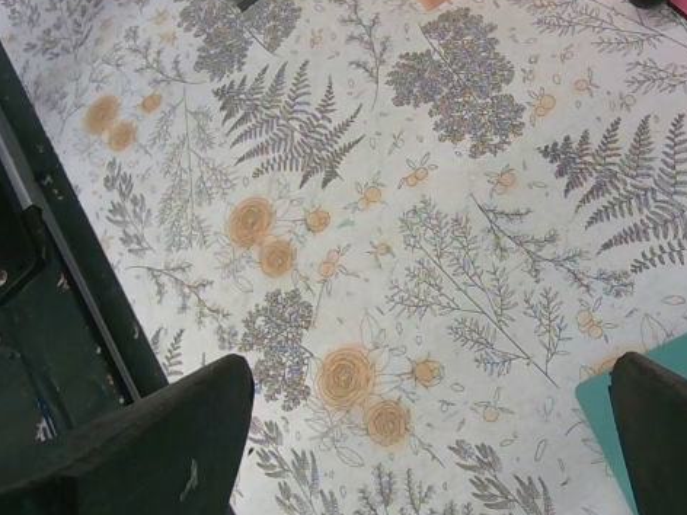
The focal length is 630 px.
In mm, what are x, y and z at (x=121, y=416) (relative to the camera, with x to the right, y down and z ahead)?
(-35, 26, 106)

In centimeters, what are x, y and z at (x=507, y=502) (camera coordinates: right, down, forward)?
(8.9, 13.4, 32.9)

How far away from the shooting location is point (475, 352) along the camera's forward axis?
0.37m

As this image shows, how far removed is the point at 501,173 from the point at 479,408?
152 millimetres

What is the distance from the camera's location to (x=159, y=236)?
0.52 metres

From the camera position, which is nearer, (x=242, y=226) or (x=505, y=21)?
(x=505, y=21)

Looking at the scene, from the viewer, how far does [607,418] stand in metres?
0.32

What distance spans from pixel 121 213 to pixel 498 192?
31.5cm

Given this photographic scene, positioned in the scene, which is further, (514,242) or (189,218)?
(189,218)

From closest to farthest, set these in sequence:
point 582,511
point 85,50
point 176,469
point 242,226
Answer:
point 176,469, point 582,511, point 242,226, point 85,50

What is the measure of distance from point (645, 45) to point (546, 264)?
160 millimetres

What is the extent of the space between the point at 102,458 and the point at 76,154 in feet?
1.84

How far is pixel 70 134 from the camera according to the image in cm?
61.3

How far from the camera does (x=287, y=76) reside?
0.52 m

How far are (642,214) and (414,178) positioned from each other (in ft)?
0.50

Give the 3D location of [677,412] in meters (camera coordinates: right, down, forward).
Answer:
(0.057, 0.027, 0.100)

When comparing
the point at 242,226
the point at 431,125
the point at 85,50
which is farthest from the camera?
the point at 85,50

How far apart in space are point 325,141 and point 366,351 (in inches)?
6.53

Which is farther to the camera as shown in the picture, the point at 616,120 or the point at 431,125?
the point at 431,125

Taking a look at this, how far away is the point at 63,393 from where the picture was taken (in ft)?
1.64

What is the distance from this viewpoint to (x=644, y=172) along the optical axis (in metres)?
0.36

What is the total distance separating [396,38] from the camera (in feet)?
1.59

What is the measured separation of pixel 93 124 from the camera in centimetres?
60.4
